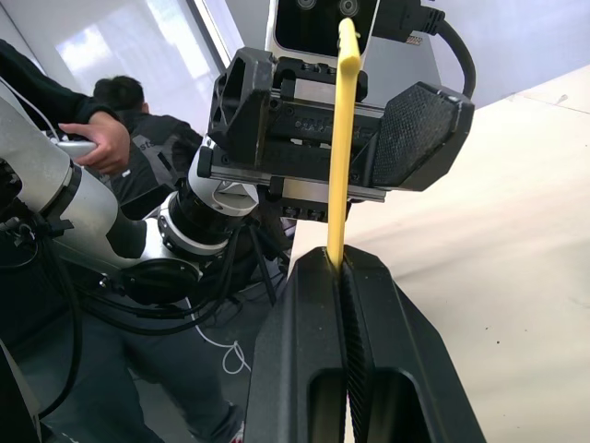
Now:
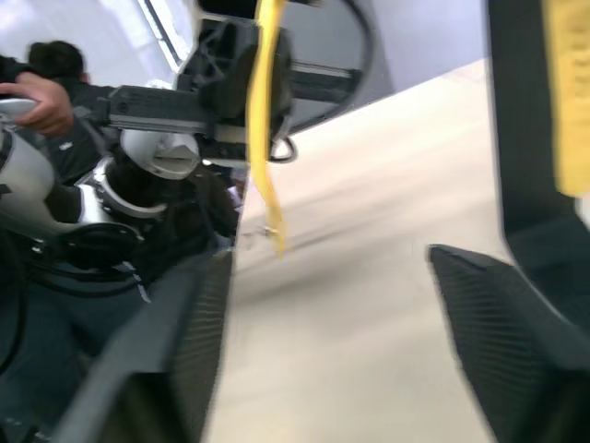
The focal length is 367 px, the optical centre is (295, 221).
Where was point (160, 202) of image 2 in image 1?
[221, 239]
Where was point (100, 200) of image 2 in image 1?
[163, 235]
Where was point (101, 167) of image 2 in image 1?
[166, 201]
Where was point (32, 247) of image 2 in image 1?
[101, 281]
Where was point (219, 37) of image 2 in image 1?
moved
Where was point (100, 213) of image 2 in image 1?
[163, 249]
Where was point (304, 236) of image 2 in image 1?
hidden
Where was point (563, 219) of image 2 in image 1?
out of view
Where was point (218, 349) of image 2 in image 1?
on the gripper
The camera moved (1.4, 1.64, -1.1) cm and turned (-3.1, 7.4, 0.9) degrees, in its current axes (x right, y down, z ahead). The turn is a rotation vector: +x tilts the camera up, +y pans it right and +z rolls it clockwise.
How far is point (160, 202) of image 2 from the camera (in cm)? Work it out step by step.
Match in image 1: (221, 239)
Lens distortion: small
Corrected for the turn = (221, 239) rotated by (3.1, -7.4, -0.9) degrees = (170, 221)
Parallax in y = 221 - 202 = 19 px
Pixels from centre = 221 - 221 = 0 px
Depth = (focal length × move down - pixels from centre × move ahead) / parallax = (367 × 1.64 - 0 × (-1.1)) / 19 = (601.88 - 0) / 19 = 601.88 / 19 = 31.7 cm
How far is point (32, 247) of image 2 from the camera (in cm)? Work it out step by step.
Match in image 1: (101, 281)
Lens distortion: small
Corrected for the turn = (101, 281) rotated by (3.1, -7.4, -0.9) degrees = (38, 268)
Parallax in y = 268 - 247 = 21 px
Pixels from centre = 268 - 221 = 47 px
Depth = (focal length × move down - pixels from centre × move ahead) / parallax = (367 × 1.64 - 47 × (-1.1)) / 21 = (601.88 - (-51.7)) / 21 = 653.58 / 21 = 31.1 cm
